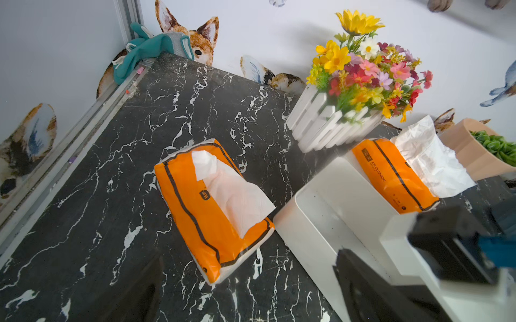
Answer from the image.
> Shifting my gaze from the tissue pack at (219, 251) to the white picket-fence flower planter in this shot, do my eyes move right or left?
Right
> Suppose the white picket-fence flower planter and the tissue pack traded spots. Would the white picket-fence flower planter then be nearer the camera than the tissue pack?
Yes
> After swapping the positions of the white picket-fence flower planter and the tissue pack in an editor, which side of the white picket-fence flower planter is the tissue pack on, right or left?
Right
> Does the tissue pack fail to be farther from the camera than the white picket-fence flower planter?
Yes
